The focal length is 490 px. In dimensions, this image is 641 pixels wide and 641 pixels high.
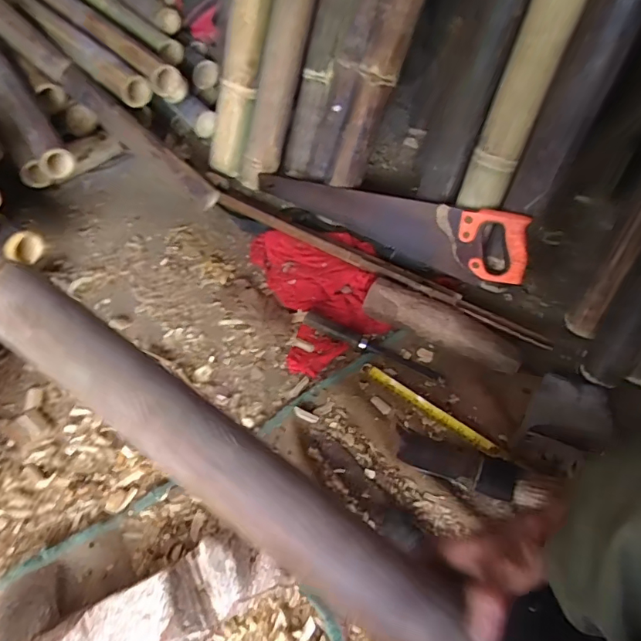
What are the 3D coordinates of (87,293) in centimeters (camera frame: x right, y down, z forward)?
(-38.5, -4.4, 80.8)

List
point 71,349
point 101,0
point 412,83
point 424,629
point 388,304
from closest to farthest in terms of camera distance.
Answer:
1. point 424,629
2. point 71,349
3. point 388,304
4. point 101,0
5. point 412,83

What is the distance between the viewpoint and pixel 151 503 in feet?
1.99

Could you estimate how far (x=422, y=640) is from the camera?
0.37m

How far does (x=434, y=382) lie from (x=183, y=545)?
1.337ft

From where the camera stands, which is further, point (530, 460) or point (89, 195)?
point (89, 195)

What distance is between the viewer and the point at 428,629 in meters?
0.37

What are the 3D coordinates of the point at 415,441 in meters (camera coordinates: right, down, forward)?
(0.132, 0.169, 0.682)

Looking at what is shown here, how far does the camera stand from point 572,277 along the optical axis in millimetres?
881

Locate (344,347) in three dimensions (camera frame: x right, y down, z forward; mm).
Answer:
(37, 42, 771)

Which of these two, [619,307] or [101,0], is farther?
[101,0]

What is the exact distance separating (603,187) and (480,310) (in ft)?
1.35

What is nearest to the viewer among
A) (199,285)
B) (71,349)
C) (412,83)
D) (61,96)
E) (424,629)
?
(424,629)

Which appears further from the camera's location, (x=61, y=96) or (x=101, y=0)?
(x=101, y=0)

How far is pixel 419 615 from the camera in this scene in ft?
1.24

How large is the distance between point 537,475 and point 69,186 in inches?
37.38

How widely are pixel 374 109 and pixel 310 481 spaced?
627 millimetres

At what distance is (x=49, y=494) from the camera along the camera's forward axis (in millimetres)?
608

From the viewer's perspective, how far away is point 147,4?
3.367ft

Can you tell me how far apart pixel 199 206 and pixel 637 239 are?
28.46 inches

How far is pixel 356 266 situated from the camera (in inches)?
32.61

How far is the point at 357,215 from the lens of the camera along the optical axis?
2.852 ft

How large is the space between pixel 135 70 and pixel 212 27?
25.2 cm
